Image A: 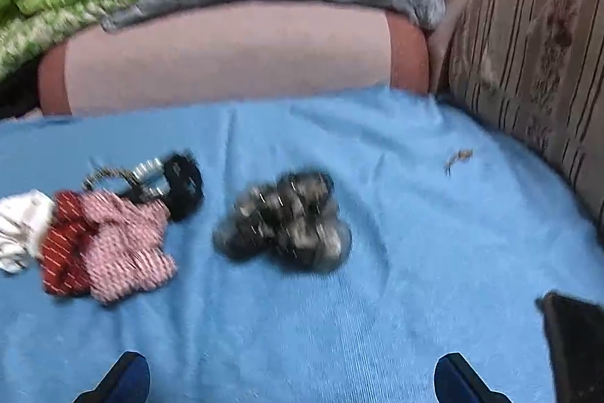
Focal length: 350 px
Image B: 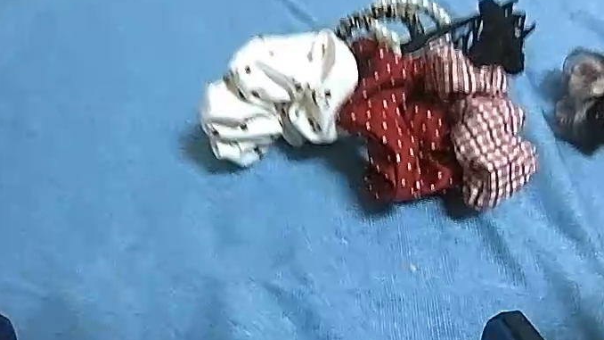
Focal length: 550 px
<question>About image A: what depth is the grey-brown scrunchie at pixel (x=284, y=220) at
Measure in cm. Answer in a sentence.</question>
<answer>The z-distance from the camera to the grey-brown scrunchie at pixel (x=284, y=220) is 24.8 centimeters.</answer>
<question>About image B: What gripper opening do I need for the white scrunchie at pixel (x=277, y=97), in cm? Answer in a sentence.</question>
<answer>The breadth of the white scrunchie at pixel (x=277, y=97) is about 8.0 centimeters.</answer>
